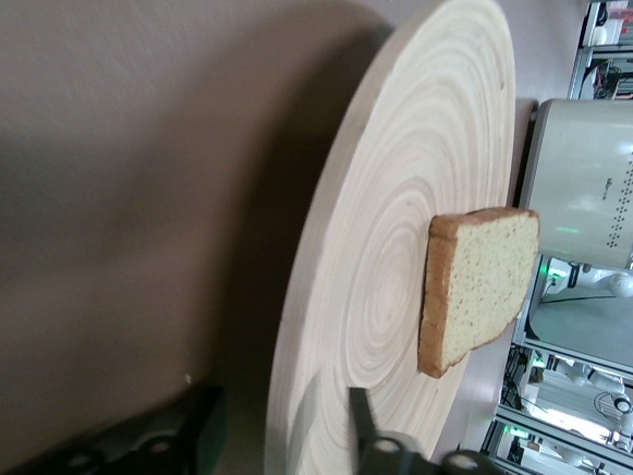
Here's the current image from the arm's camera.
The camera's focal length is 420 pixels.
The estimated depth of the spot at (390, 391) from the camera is 27 centimeters.
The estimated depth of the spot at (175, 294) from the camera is 13 centimeters.
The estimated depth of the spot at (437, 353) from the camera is 30 centimeters.
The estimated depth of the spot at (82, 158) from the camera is 10 centimeters.
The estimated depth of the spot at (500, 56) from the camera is 25 centimeters.
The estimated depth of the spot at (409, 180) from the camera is 23 centimeters.
